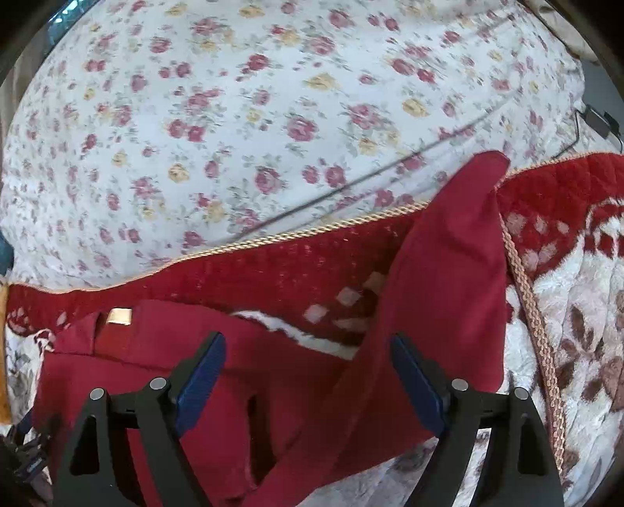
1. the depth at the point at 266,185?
23.0 cm.
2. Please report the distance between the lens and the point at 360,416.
11.2 cm.
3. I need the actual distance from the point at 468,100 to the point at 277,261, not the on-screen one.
28.9 cm.
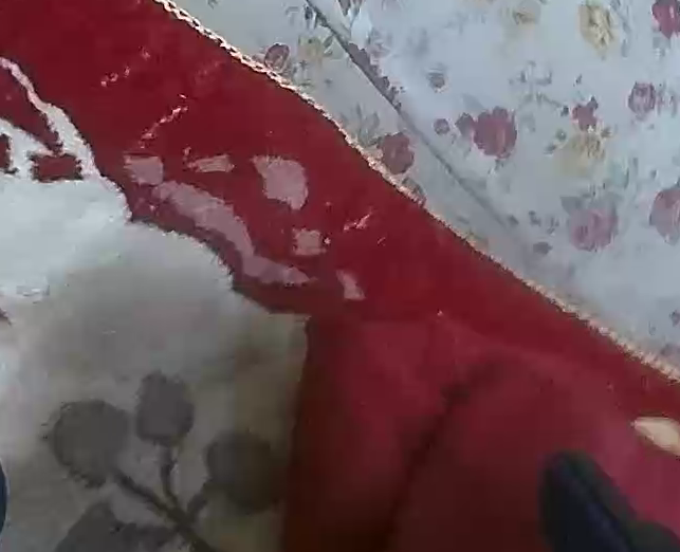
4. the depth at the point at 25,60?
25.0 cm.
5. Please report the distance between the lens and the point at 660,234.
33.7 cm.
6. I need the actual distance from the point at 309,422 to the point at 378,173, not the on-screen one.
18.1 cm.
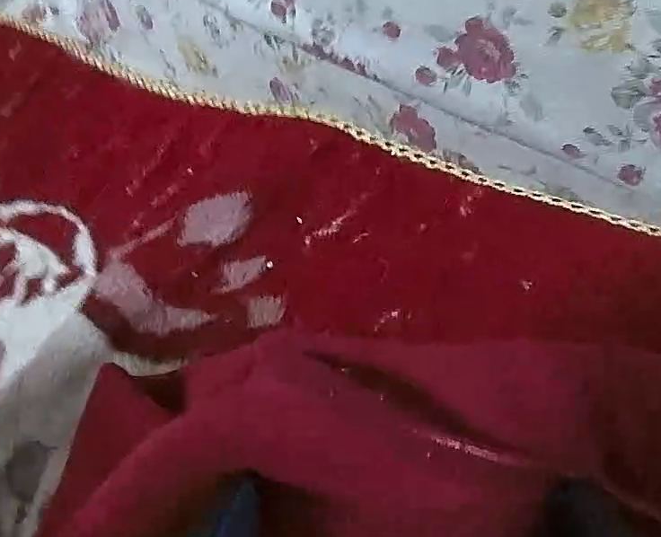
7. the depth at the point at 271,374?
13.0 cm.
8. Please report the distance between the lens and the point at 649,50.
15.1 cm.
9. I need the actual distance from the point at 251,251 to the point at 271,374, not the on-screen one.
9.1 cm.
